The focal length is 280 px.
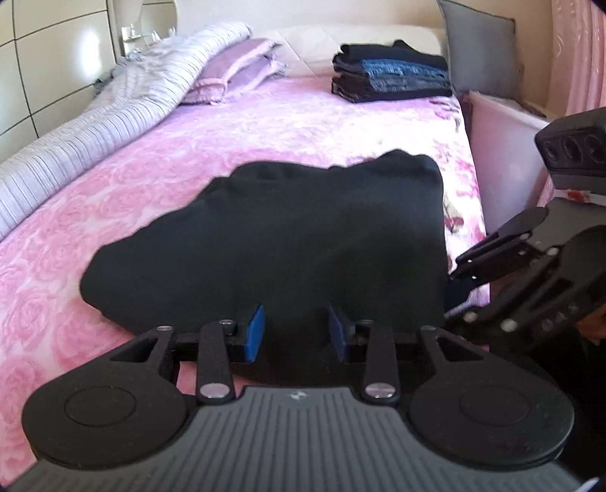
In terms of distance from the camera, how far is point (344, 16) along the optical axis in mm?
1005

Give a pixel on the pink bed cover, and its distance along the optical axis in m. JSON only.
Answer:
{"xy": [114, 212], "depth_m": 0.406}

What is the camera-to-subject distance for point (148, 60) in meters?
0.88

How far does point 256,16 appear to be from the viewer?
112.9 centimetres

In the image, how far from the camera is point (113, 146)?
61.2 cm

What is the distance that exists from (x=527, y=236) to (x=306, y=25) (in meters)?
1.35

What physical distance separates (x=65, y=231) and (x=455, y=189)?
0.67 metres

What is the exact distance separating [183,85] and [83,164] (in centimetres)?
45.6

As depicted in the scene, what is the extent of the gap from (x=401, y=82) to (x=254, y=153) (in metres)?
0.54

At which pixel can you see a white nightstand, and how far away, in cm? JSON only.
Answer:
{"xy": [508, 151], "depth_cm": 77.3}

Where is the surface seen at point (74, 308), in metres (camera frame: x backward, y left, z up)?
(-0.256, 0.279, -0.073)

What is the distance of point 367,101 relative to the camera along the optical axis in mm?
731

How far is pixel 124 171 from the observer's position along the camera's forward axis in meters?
0.54

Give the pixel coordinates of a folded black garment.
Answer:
[303,235]

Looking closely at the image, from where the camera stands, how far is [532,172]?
75.2cm

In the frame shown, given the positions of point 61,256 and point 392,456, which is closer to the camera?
point 392,456

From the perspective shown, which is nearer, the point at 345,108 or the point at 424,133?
the point at 424,133

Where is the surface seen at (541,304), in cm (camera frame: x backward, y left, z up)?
(-12.7, -15.0, -3.5)

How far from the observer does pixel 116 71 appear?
123.3cm

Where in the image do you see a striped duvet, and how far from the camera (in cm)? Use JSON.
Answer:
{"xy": [95, 125], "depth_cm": 57.8}
